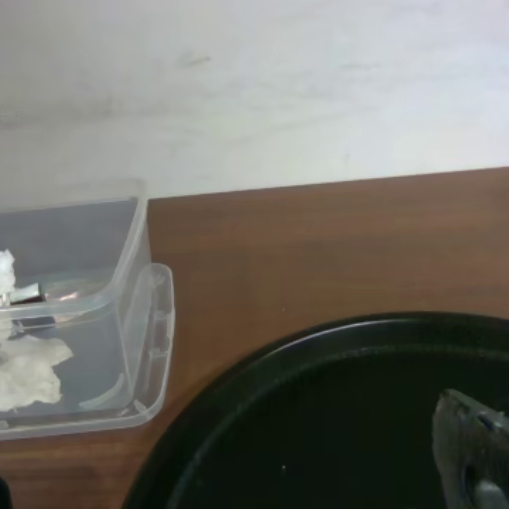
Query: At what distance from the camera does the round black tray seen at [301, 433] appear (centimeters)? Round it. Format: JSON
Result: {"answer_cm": 28}
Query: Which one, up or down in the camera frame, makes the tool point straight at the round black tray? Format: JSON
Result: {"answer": "down"}
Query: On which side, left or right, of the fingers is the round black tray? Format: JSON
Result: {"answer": "right"}
